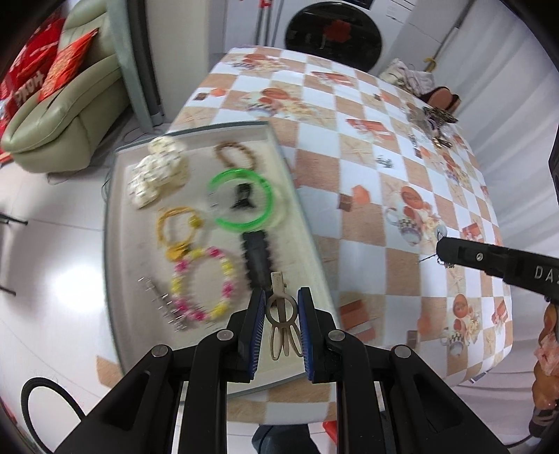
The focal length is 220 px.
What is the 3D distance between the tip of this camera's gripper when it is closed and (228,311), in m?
0.092

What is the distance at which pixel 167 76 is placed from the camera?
2.255 feet

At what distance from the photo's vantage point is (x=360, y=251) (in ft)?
0.834

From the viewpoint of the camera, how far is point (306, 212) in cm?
25.9

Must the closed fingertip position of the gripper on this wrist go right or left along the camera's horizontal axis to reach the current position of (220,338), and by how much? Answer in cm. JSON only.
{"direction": "left", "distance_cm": 2.4}

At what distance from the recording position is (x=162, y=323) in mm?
179

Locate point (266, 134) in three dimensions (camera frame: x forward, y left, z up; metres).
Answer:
(0.272, 0.021, 0.144)

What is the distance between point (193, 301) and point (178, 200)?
0.116m

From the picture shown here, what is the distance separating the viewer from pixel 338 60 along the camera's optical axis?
80.2 centimetres

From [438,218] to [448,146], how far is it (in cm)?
29.3

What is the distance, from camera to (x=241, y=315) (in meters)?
0.098

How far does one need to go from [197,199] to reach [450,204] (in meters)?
0.443

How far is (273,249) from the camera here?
0.231 metres

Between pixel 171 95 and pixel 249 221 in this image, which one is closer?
pixel 249 221

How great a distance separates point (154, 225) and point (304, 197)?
0.598 feet

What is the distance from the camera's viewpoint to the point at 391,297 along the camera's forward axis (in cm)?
24.1

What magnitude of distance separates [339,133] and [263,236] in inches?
9.08

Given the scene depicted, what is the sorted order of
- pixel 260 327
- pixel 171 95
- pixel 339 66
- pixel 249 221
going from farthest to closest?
pixel 171 95 → pixel 339 66 → pixel 249 221 → pixel 260 327

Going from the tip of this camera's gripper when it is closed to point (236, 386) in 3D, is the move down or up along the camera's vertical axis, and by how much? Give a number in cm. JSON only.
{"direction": "down", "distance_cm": 10.2}

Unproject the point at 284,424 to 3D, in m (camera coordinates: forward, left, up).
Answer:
(0.168, -0.003, -0.200)

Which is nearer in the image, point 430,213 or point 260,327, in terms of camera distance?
point 260,327

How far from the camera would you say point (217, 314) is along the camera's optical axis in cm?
18.9

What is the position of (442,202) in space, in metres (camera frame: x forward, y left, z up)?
(0.324, -0.306, 0.070)

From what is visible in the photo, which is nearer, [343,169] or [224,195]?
[224,195]

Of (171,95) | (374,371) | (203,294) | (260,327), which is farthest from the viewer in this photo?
(171,95)

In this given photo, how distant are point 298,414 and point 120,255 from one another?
26.1 centimetres

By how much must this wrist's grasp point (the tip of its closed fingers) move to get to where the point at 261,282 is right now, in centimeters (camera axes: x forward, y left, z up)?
(7.8, 2.0, -0.8)
